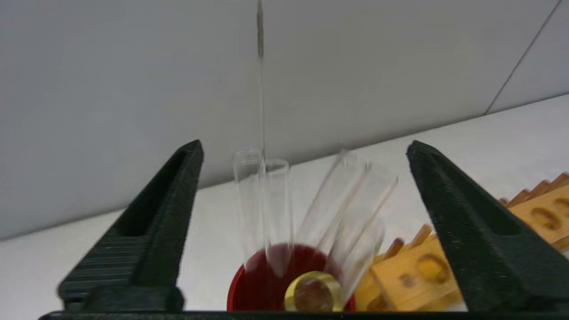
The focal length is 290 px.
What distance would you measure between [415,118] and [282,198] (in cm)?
24.1

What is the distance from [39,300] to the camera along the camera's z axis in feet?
0.868

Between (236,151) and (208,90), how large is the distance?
92 millimetres

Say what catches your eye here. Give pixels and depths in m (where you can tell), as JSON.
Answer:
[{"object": "dark red cup", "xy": [262, 289], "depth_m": 0.213}, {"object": "long wooden tube rack", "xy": [444, 271]}]

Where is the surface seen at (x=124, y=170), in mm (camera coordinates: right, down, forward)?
(-168, 13, 305)

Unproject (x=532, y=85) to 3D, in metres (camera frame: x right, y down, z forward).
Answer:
(0.425, -0.123, 0.482)

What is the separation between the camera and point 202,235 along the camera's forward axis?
0.315m

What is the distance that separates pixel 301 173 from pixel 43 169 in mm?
277

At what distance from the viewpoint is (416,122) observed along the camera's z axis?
438 mm

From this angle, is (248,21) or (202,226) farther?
(202,226)

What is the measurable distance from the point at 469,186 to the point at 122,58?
0.829 feet

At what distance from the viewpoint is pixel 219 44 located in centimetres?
25.3

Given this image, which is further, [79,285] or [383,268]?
[383,268]

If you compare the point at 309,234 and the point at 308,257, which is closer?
the point at 308,257

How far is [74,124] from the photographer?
0.254 meters

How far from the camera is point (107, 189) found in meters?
0.314

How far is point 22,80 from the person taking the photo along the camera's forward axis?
0.217 metres

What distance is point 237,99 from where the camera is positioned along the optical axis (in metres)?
0.298
